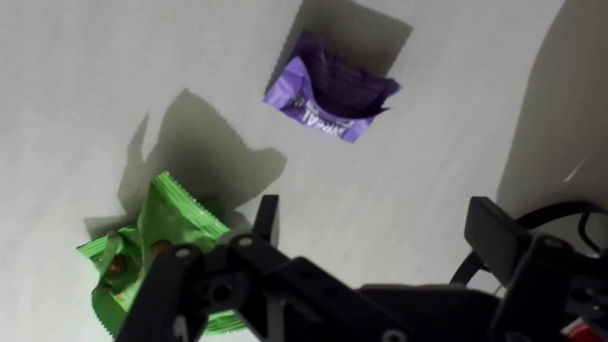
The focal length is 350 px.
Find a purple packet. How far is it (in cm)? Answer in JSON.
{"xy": [326, 93], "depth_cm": 18.7}
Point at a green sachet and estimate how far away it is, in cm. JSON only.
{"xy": [176, 221], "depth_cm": 19.6}
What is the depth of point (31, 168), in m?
0.191
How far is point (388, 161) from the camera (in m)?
0.241
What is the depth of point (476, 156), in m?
0.256
